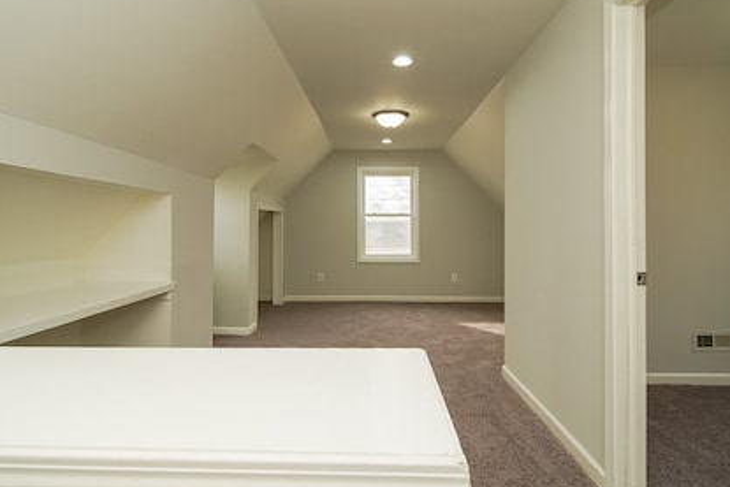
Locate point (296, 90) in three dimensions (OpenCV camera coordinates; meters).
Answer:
(-0.54, -1.21, 3.32)

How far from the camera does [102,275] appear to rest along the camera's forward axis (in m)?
2.79

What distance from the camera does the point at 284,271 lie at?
6614 mm

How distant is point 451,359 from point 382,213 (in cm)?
336

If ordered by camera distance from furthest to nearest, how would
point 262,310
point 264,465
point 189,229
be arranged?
point 262,310, point 189,229, point 264,465

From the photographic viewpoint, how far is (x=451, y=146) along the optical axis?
19.4ft

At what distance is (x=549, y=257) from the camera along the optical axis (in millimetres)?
2344

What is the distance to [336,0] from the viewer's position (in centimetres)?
199

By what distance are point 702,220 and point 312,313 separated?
13.8ft

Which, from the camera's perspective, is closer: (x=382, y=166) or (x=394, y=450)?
(x=394, y=450)

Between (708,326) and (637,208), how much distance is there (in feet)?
6.65

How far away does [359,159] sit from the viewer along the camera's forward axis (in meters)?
6.58

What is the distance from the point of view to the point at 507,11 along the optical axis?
2.11 metres

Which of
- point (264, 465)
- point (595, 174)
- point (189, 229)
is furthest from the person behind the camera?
point (189, 229)

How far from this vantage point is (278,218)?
6.40 metres

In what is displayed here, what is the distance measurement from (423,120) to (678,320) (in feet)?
9.29

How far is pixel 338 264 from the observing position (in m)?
6.67

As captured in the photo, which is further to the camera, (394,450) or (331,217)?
(331,217)

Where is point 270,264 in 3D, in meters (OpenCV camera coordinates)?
(-1.44, 0.30, 6.56)

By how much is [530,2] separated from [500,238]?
4.88 meters

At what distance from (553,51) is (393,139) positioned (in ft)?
11.4

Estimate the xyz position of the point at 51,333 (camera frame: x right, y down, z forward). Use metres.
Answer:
(-1.91, 0.54, 2.66)
